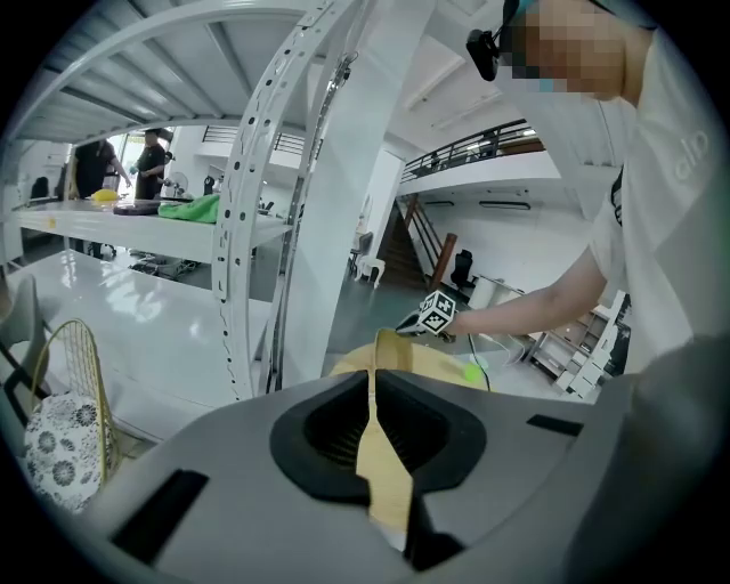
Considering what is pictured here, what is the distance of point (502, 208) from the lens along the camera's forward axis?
2.90m

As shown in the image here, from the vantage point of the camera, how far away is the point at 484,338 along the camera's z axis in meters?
2.05

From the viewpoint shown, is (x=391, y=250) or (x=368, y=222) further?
(x=391, y=250)

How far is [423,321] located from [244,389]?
43.9 centimetres

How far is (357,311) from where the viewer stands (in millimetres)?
1920

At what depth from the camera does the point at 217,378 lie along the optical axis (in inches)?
13.70

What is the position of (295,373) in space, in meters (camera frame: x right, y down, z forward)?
(-0.399, 0.481, 0.861)

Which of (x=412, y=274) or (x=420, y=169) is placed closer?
(x=412, y=274)

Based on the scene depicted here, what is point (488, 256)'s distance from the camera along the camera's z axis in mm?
3355

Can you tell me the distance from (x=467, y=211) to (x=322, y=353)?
4792mm

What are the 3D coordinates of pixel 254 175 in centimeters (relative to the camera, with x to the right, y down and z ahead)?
(-14.0, -14.1, 16.8)

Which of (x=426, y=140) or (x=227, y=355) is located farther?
(x=426, y=140)

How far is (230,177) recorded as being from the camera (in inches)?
6.25

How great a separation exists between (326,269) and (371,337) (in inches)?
40.25

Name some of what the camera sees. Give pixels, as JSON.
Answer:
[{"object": "table", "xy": [451, 368]}]

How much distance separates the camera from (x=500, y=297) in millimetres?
2933

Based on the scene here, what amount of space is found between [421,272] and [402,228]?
1.33 m

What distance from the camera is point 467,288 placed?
3736 mm
